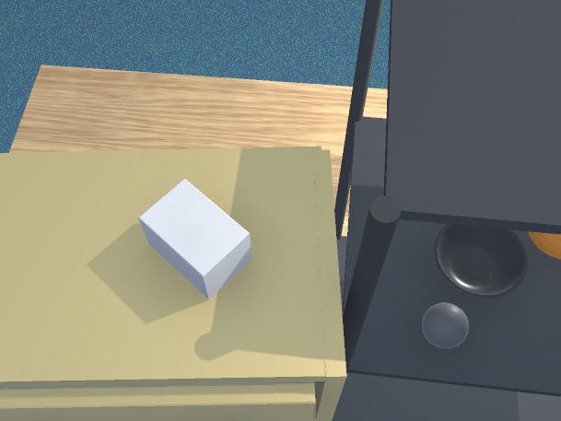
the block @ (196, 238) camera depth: 374 mm.
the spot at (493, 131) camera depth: 342 mm.
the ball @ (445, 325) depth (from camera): 548 mm.
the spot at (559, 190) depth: 324 mm.
